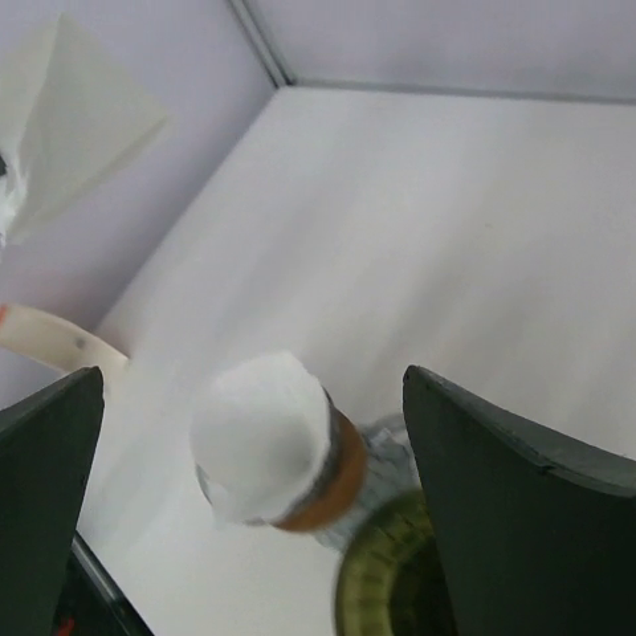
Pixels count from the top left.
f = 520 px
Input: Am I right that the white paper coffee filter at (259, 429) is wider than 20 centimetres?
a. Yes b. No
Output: b
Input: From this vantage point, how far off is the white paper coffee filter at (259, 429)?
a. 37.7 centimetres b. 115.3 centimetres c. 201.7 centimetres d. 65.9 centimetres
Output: a
